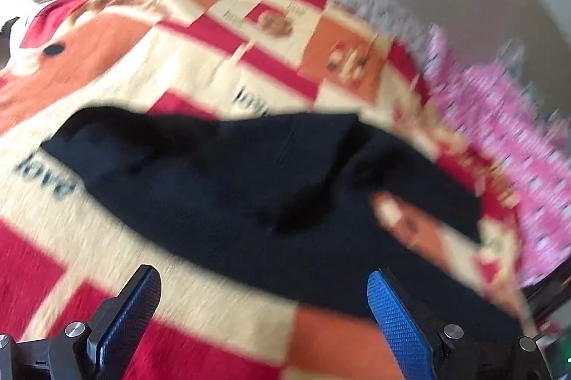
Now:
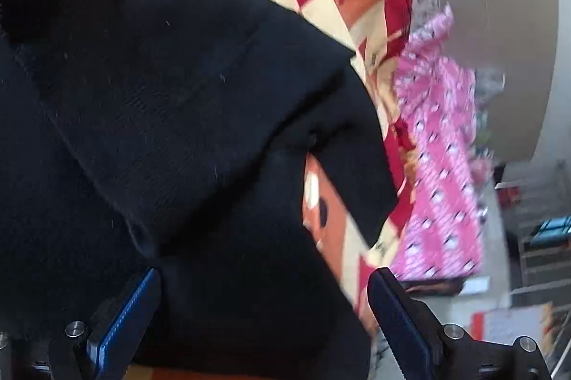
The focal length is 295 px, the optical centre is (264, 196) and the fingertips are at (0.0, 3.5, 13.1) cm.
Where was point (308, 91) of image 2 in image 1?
[336, 144]
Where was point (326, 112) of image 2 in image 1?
[362, 155]
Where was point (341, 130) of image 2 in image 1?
[392, 164]
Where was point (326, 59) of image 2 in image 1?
[338, 123]
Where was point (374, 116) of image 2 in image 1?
[407, 143]
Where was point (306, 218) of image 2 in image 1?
[393, 229]
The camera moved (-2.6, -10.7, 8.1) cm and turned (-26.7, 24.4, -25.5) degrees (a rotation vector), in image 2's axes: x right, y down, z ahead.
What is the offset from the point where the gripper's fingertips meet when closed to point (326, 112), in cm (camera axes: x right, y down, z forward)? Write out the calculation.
In image 1: (362, 155)
Lens distortion: small
Without the rotation = (362, 155) rotated by (26.7, -24.4, 25.5) degrees = (282, 30)
Shift in y = 30 − 112 = -82 px
Pixels from centre = 30 − 196 = -166 px
Depth = (focal length × move down − pixels from centre × move ahead) / shift = (295 × (-10.7) − (-166) × 8.1) / (-82) = (-3156.5 − (-1344.6)) / (-82) = -1811.9 / (-82) = 22.1 cm
Right of the camera ≈ 4.9 cm
Down from the camera ≈ -6.6 cm
Offset = (right, down, depth) − fingertips = (4.9, -6.6, 22.1) − (0.0, 3.5, 13.1) = (4.9, -10.1, 9.0) cm
Between the fingers? no
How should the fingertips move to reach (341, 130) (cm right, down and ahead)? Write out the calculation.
In image 1: (392, 164)
Lens distortion: small
Without the rotation = (392, 164) rotated by (26.7, -24.4, 25.5) degrees = (301, 57)
Shift in y = 57 − 130 = -73 px
Pixels from centre = 57 − 196 = -139 px
Depth = (focal length × move down − pixels from centre × move ahead) / shift = (295 × (-10.7) − (-139) × 8.1) / (-73) = (-3156.5 − (-1125.9)) / (-73) = -2030.6 / (-73) = 27.8 cm
Right of the camera ≈ 7.6 cm
Down from the camera ≈ -6.6 cm
Offset = (right, down, depth) − fingertips = (7.6, -6.6, 27.8) − (0.0, 3.5, 13.1) = (7.6, -10.1, 14.7) cm
Between the fingers? no
